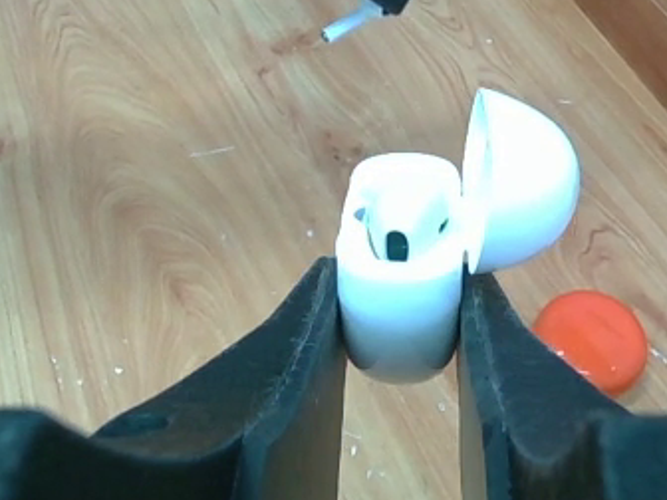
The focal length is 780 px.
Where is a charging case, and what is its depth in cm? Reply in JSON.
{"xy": [509, 205], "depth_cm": 11.6}
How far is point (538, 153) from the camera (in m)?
0.12
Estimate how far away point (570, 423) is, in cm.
7.6
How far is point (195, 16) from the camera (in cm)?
45.7
